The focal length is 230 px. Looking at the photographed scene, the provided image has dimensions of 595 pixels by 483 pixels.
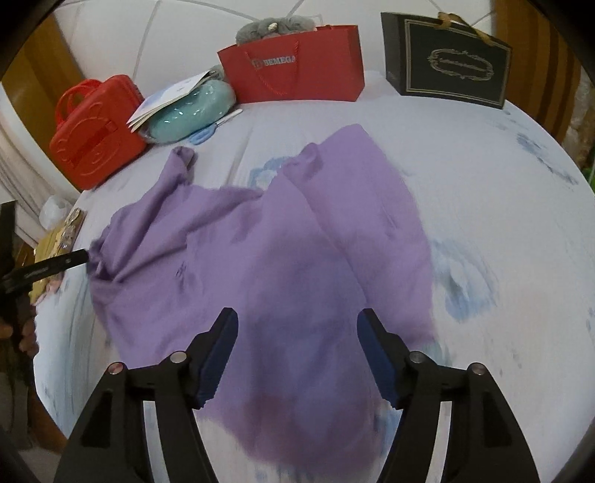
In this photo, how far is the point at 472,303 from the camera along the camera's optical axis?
14.9cm

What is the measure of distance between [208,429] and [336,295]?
167 mm

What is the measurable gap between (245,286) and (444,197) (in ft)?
0.744

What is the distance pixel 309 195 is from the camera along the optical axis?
241 millimetres

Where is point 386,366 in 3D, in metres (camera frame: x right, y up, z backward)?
(0.034, -0.044, -0.074)

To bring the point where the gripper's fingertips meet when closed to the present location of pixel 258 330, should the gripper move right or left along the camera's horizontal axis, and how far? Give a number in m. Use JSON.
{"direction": "left", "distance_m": 0.033}

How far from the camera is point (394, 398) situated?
0.062m

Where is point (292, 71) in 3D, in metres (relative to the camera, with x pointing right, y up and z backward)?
(-0.007, 0.330, -0.322)

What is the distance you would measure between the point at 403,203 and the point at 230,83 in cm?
44.4

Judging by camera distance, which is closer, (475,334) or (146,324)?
(475,334)

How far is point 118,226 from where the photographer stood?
0.284 m

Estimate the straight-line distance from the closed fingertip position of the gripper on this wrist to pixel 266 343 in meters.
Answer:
0.063

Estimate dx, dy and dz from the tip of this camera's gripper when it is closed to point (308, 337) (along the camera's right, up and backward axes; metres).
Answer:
(0.009, -0.031, -0.039)

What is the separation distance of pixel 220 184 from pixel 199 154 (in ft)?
0.405

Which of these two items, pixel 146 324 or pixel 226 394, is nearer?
pixel 226 394

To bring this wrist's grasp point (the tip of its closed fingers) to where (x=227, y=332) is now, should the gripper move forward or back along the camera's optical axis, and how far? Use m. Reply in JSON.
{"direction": "back", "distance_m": 0.031}

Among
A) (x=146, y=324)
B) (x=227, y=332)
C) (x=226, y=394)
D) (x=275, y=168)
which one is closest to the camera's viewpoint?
(x=227, y=332)

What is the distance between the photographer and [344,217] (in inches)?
8.61

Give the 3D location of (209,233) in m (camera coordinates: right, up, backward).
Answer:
(-0.099, 0.020, -0.247)

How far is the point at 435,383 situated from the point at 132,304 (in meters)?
0.296

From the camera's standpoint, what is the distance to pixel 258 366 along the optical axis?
165 millimetres

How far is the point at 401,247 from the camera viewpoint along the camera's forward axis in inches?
7.48

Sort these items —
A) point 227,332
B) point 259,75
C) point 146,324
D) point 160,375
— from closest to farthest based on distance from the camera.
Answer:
point 160,375 < point 227,332 < point 146,324 < point 259,75

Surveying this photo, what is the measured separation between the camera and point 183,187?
0.290 metres

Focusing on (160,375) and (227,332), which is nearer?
(160,375)

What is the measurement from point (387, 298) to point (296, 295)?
75mm

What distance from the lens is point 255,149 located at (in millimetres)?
317
